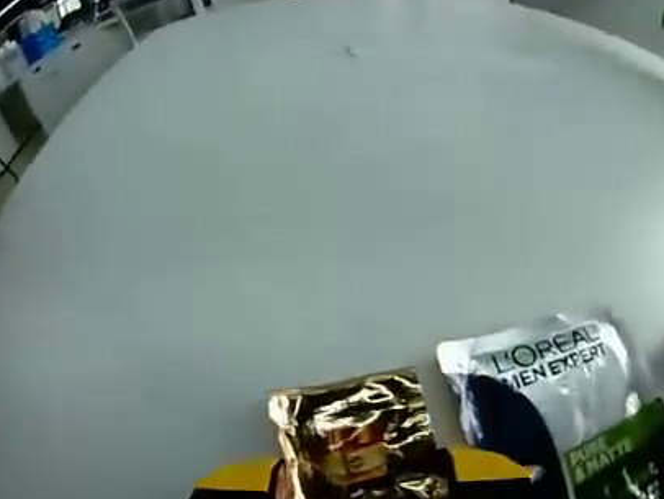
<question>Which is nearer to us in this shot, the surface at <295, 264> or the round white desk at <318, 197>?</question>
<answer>The surface at <295, 264>.</answer>
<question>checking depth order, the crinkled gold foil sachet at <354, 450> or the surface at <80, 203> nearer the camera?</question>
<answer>The crinkled gold foil sachet at <354, 450>.</answer>
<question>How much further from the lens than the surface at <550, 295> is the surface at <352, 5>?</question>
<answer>Around 43.8 cm.</answer>
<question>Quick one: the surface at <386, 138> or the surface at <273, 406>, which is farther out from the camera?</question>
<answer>The surface at <386, 138>.</answer>
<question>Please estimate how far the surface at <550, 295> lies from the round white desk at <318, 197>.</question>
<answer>Around 14.5 cm.</answer>
